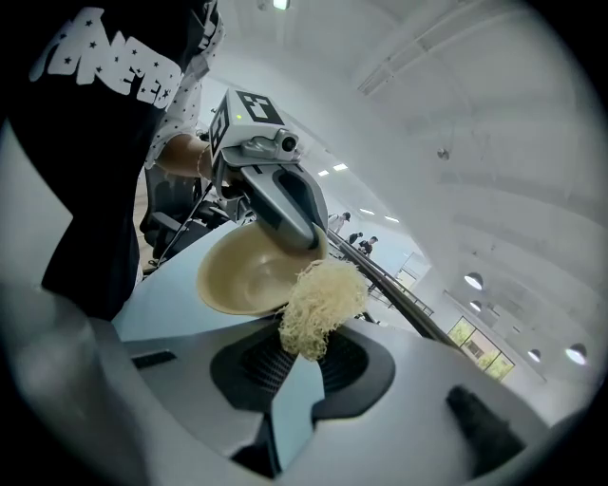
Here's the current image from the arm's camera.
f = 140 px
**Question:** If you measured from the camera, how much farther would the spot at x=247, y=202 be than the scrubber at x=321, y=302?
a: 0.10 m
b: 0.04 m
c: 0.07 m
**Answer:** a: 0.10 m

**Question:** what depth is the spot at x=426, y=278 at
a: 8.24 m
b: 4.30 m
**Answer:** b: 4.30 m

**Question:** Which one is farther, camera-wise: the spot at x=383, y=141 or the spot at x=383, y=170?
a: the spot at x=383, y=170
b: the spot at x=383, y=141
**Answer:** a: the spot at x=383, y=170

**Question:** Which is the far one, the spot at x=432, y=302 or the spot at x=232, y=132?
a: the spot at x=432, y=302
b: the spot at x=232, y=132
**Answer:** a: the spot at x=432, y=302

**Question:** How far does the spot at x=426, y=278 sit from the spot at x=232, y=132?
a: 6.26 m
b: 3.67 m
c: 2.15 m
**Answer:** a: 6.26 m

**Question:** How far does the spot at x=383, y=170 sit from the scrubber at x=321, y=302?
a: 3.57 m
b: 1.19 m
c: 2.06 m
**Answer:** a: 3.57 m

